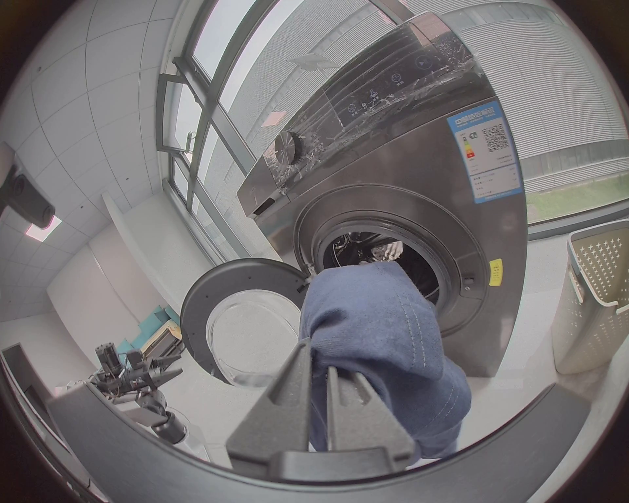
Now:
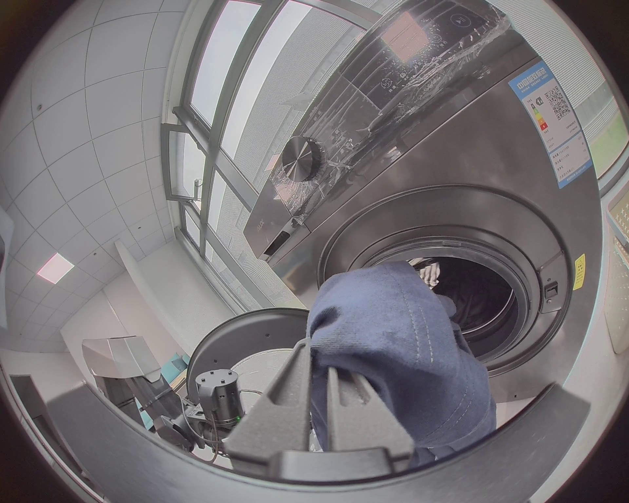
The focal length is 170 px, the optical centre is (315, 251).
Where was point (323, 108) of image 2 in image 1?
[308, 114]
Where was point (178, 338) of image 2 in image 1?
[161, 290]
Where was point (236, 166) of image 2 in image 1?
[231, 121]
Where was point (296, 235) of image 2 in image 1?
[280, 202]
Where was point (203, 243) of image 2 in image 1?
[191, 196]
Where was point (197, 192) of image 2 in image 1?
[189, 144]
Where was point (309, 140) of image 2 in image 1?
[295, 135]
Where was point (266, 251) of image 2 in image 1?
[255, 212]
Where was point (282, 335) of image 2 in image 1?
[263, 279]
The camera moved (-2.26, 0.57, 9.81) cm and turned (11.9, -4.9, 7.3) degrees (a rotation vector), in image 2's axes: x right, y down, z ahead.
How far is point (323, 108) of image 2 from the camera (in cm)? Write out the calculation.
Match in image 1: (308, 114)
Lens distortion: too large to triangulate
Estimated depth ≈ 16.0 cm
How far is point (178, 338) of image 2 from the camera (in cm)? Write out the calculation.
Match in image 1: (161, 290)
Lens distortion: too large to triangulate
Estimated depth ≈ 217.1 cm
